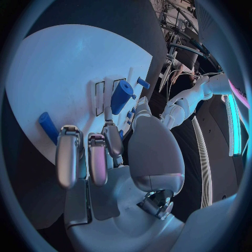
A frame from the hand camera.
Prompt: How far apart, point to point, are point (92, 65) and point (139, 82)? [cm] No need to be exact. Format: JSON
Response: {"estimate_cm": 16}

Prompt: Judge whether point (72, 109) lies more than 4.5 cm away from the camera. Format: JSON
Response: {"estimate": true}

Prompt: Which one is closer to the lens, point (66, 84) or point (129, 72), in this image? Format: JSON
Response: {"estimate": "point (66, 84)"}

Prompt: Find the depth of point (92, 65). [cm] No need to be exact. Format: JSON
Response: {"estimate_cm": 8}

